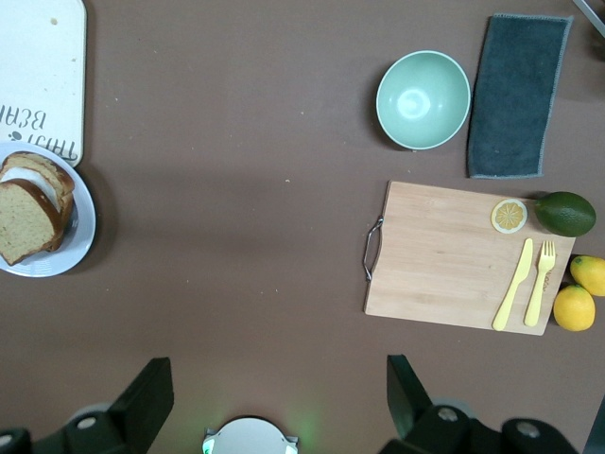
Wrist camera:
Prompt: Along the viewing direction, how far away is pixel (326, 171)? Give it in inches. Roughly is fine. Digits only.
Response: 23

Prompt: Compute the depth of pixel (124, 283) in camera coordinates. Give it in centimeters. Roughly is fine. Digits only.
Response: 64

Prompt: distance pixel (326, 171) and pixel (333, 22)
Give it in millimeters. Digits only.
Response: 220

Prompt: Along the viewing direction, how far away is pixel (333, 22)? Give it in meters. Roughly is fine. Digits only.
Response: 0.54

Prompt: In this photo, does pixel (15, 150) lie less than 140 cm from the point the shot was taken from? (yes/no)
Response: yes

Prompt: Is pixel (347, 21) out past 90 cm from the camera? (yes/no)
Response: no

